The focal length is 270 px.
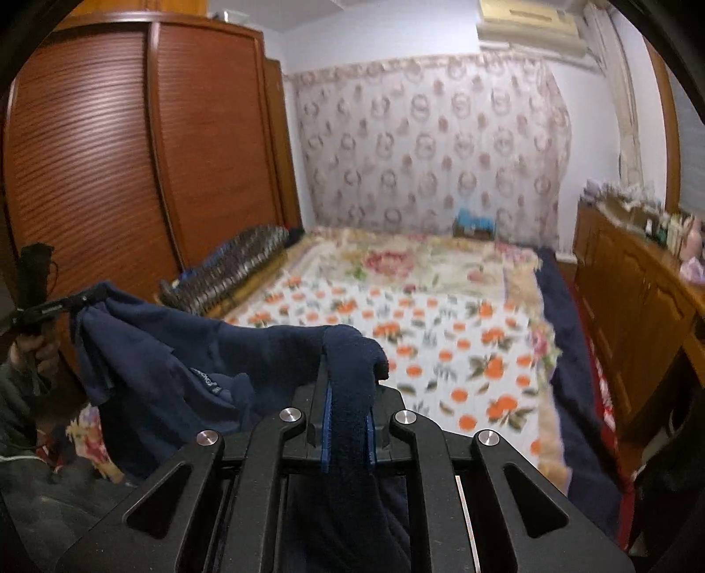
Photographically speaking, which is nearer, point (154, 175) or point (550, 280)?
point (154, 175)

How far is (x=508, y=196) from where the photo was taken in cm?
170.3

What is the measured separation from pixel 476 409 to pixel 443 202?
2.005 meters

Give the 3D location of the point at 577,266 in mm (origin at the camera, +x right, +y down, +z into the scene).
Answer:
(1783, -199, 1510)

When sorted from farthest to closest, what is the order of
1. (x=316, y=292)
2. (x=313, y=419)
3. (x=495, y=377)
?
(x=316, y=292), (x=495, y=377), (x=313, y=419)

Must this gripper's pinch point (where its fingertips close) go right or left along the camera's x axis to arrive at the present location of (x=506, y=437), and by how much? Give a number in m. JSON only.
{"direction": "right", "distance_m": 0.173}

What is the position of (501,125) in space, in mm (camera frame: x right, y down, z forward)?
(1144, -1224, 1468)

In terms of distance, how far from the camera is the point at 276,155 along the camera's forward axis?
1.382 metres

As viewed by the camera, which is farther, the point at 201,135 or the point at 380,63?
the point at 380,63

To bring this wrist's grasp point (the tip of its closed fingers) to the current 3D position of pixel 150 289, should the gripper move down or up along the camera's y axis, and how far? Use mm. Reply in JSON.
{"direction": "up", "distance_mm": 47}

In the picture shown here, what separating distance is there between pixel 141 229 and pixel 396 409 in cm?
110.1

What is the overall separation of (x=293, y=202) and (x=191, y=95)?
1589 mm

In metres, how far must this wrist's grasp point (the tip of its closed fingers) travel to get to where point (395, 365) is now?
0.240

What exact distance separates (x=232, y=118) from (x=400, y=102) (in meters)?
1.337

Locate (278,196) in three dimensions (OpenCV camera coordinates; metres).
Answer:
(-0.388, -0.557, 1.483)

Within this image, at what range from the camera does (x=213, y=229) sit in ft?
3.625

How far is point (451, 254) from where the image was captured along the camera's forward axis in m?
1.288

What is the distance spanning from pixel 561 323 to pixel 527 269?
1.437ft

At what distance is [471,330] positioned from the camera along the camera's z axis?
0.388m

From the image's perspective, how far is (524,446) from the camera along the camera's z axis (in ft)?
0.676

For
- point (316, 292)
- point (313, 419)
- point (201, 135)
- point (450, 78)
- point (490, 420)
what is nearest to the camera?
point (313, 419)

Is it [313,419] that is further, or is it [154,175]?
[154,175]

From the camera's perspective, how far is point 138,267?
2.656ft

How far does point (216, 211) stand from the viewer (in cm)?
110.0

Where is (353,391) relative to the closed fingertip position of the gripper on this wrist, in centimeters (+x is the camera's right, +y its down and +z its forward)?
(0.2, -0.3, -4.1)

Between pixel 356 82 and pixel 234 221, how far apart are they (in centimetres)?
159.3

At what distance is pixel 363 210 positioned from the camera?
2290 mm
